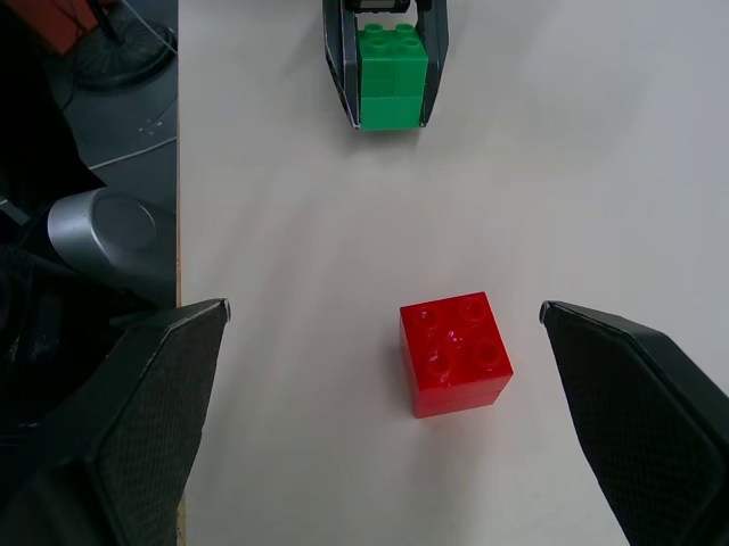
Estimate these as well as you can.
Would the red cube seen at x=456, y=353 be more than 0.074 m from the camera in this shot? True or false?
true
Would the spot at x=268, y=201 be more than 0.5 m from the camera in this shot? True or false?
false
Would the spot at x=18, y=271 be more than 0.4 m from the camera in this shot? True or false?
false
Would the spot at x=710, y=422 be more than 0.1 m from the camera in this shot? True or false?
false
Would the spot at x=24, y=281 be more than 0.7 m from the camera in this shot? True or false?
false
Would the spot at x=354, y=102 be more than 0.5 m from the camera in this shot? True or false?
false
